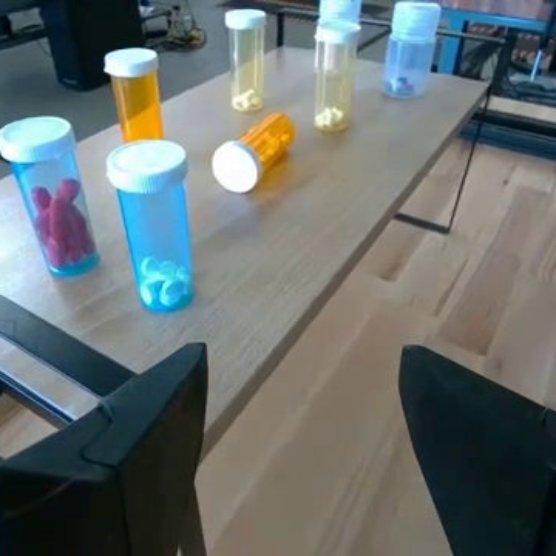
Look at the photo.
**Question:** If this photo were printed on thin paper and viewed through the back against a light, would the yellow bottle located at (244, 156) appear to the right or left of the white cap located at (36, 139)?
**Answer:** Left.

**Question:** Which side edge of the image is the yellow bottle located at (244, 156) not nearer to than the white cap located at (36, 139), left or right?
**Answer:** Left.

